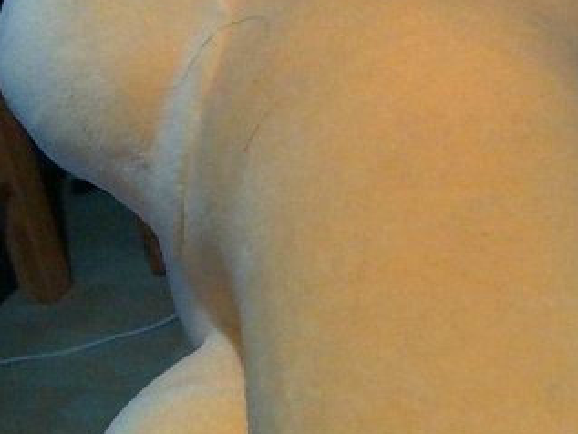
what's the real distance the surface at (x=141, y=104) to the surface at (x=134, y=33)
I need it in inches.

It's about 0.5 inches.

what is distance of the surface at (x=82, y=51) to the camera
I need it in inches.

It's 4.8 inches away.

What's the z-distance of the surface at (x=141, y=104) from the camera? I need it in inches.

About 4.7 inches from the camera.

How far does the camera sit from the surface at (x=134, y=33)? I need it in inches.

Estimated at 4.7 inches.

